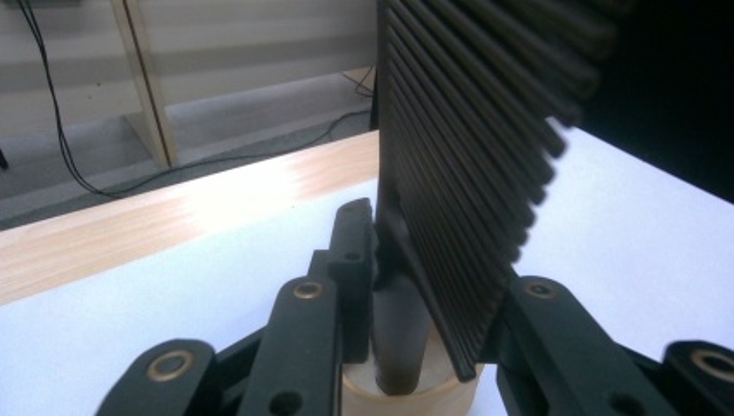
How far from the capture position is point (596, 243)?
32.4cm

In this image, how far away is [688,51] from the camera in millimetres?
829

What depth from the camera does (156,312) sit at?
0.747 feet

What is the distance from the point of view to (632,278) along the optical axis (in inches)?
11.69

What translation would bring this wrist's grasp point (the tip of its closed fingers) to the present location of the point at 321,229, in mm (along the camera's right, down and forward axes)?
(-46, 9, 185)

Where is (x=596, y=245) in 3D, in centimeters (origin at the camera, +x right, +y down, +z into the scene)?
(19.7, 3.2, 32.2)

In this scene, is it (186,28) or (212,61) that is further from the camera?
(212,61)

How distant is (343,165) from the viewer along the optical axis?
40.5 centimetres

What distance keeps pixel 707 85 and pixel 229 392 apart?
1118 mm

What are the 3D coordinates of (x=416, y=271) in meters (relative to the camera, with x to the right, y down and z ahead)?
(0.011, 0.014, 0.086)

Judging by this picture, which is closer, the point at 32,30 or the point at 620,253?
the point at 620,253

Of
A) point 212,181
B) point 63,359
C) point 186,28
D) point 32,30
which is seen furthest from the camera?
point 186,28

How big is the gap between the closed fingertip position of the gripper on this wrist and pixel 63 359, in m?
0.208

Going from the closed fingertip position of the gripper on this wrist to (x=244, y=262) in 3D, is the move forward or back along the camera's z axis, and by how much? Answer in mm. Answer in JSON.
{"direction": "forward", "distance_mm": 150}

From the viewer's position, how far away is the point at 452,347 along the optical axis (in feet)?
0.255

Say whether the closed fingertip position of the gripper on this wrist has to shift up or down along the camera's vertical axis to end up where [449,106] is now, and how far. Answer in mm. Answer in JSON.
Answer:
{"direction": "up", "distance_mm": 24}

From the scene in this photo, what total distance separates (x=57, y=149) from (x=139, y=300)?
156.4 cm

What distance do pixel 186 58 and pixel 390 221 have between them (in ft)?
4.457

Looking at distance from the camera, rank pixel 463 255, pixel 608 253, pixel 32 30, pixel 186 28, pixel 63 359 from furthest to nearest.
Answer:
pixel 186 28, pixel 32 30, pixel 608 253, pixel 63 359, pixel 463 255

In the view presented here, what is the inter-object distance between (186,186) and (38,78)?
100.0cm

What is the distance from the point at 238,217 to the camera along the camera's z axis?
0.326 meters

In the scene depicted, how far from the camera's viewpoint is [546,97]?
0.042 meters

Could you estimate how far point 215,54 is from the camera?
125.8 cm

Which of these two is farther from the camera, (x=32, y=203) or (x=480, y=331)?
(x=32, y=203)

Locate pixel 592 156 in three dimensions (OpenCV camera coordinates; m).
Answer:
(0.267, -0.061, 0.443)

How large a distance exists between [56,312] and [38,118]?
1.137 meters

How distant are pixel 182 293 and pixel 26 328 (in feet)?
0.264
